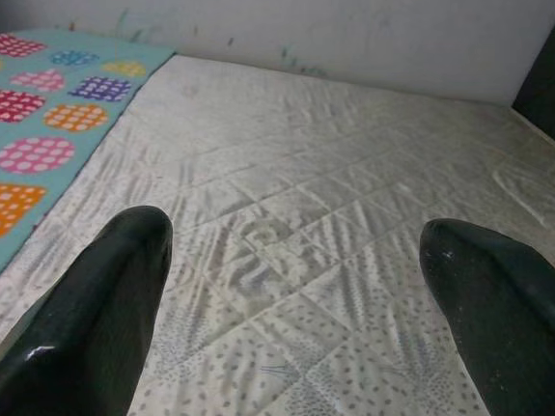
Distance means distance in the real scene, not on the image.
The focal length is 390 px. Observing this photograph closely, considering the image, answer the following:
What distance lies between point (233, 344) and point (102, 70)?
0.869 m

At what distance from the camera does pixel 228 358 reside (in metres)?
0.434

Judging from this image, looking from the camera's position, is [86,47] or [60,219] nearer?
[60,219]

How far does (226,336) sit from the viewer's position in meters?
0.456

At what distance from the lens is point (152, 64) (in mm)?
1121

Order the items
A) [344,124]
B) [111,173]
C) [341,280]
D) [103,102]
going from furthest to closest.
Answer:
[344,124]
[103,102]
[111,173]
[341,280]

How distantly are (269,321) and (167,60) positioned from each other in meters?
0.969

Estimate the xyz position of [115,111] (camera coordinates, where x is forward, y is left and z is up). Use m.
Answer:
(0.867, 0.360, 0.214)

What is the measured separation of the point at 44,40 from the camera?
110.8cm

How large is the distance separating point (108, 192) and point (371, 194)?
1.554 ft

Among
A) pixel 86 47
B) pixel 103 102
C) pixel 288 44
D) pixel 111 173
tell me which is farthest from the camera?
pixel 288 44

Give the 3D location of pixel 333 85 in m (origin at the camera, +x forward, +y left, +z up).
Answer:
(1.260, -0.180, 0.392)

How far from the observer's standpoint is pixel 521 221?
30.92 inches

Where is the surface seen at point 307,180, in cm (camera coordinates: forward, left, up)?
(76.2, -5.8, 5.2)

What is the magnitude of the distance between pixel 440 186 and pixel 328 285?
428 mm

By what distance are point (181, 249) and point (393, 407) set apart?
1.091ft

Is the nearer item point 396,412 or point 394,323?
point 396,412

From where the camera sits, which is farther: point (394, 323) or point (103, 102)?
point (103, 102)

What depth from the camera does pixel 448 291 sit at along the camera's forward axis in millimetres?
89

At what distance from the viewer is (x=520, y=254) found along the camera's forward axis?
74mm

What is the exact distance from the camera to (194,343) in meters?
0.443

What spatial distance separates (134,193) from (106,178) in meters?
0.067

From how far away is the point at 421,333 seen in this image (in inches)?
19.98
